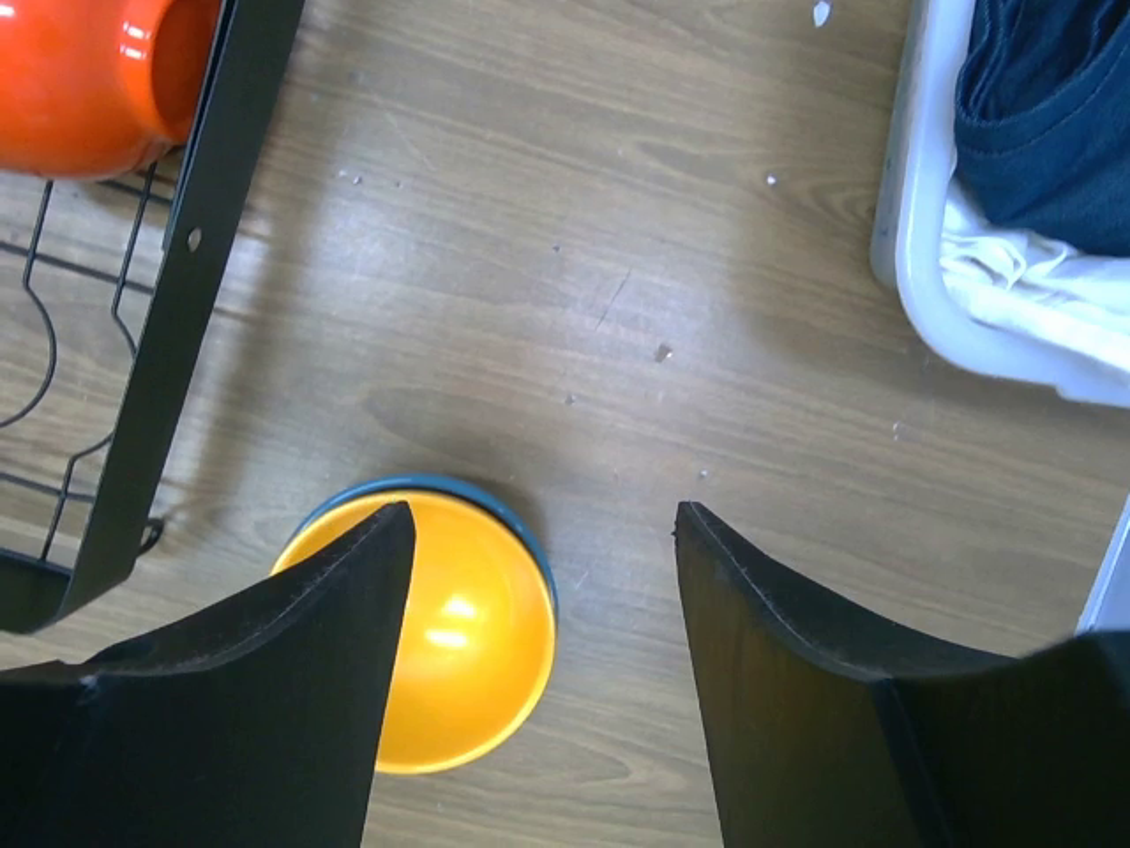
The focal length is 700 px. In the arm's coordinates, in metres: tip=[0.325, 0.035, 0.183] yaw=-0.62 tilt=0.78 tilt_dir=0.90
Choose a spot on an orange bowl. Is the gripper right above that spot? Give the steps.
Orange bowl: at (481, 622)
Where the gripper would land: (536, 437)
Offset right in the picture ≈ -0.025 m
Offset up in the picture ≈ -0.077 m
Picture right, in the arm's axes = (cos(yaw), sin(yaw)) = (cos(-0.62), sin(-0.62)) = (0.814, -0.581)
Picture up, in the arm's axes = (-sin(yaw), cos(yaw)) = (0.581, 0.814)
Move = offset right · picture right + offset up · picture up = -0.025 · (0.814, -0.581) + (-0.077) · (0.581, 0.814) = (-0.065, -0.048) m
New position = tip + move = (0.325, 0.035) + (-0.065, -0.048) = (0.260, -0.013) m
Length of the move = √((-0.065)² + (-0.048)²) = 0.081 m
Lined up (within 0.02 m)? 0.081 ≥ 0.02, so no
